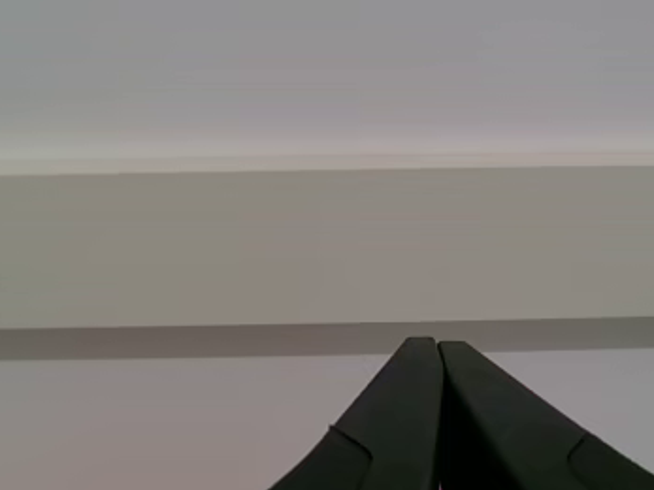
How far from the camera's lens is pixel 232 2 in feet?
1.200

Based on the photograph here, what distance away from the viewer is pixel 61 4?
37.1 centimetres

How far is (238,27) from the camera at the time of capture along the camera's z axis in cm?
36.9

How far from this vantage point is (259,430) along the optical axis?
17.39 inches

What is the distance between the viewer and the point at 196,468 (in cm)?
45.4

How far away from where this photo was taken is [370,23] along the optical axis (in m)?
0.365

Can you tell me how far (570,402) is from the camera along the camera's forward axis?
49.4 centimetres

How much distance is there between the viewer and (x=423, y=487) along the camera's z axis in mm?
62

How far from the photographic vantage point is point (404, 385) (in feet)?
0.279

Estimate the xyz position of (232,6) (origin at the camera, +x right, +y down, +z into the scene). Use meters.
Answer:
(-0.047, -0.119, 0.366)
